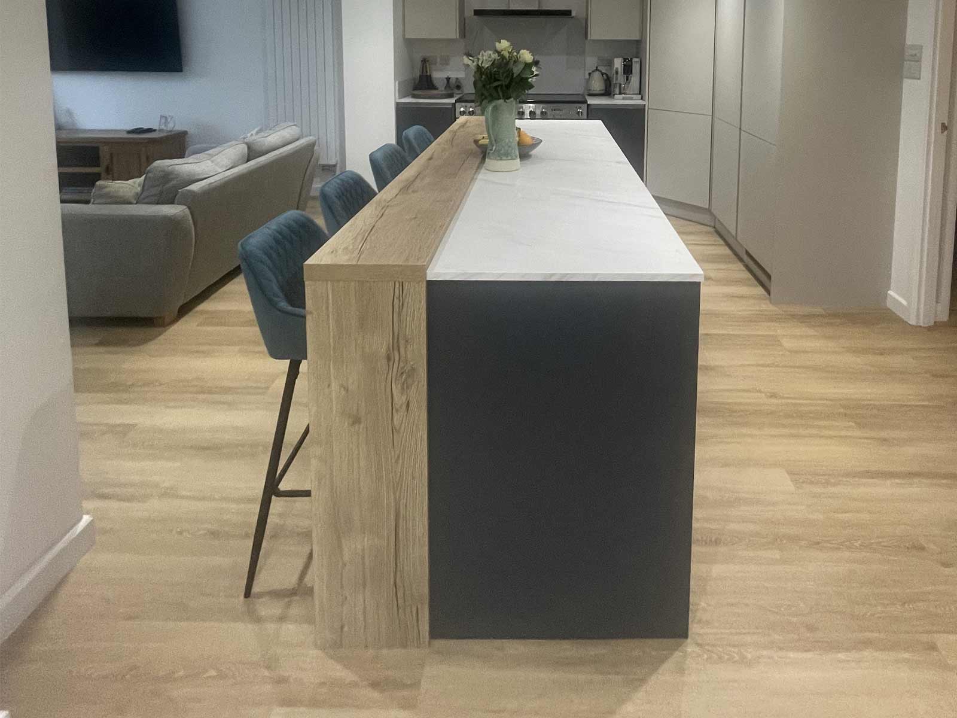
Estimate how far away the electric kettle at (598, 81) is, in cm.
857.8
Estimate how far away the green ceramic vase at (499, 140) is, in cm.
394.1
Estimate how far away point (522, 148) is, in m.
4.383
